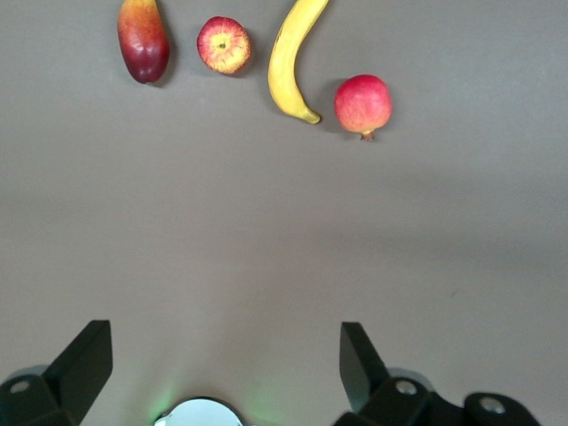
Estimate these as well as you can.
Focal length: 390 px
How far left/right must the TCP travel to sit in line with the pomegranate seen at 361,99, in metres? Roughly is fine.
right by 0.15

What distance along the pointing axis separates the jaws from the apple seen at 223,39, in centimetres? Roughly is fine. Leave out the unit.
37

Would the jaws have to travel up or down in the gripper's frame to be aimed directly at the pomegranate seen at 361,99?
up

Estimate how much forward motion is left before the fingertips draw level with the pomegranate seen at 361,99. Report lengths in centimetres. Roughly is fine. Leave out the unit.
35

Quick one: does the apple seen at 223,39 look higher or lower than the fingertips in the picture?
Higher

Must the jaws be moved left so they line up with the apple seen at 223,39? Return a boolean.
True

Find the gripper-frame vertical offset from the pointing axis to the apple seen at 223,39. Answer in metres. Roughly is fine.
up by 0.23

